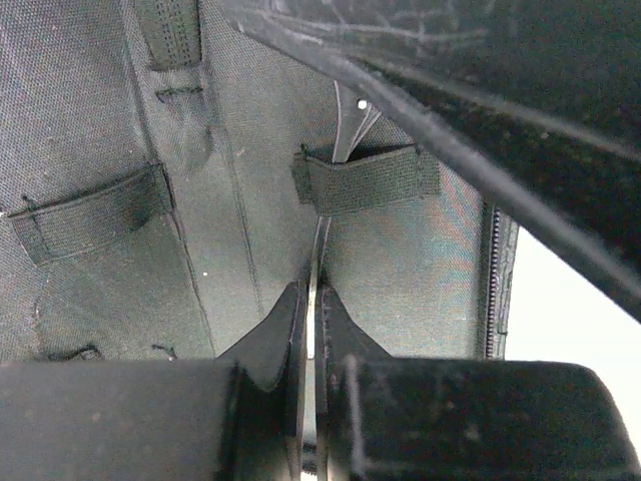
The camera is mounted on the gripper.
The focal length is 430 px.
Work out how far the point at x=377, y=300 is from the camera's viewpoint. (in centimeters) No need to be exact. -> 15
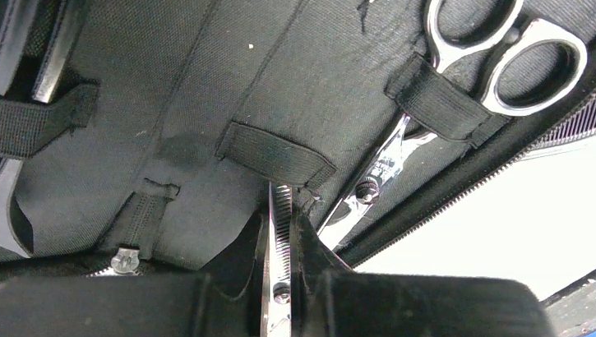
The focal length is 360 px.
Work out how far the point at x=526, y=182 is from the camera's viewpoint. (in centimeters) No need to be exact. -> 16
